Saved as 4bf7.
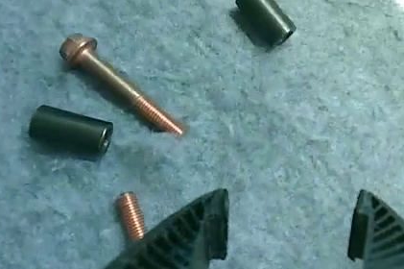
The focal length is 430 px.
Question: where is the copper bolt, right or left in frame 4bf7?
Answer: left

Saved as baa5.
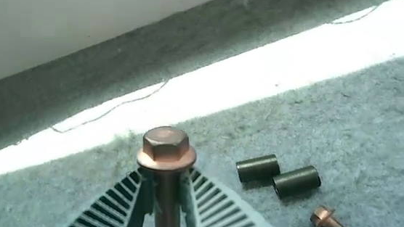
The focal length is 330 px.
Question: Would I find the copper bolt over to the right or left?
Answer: right

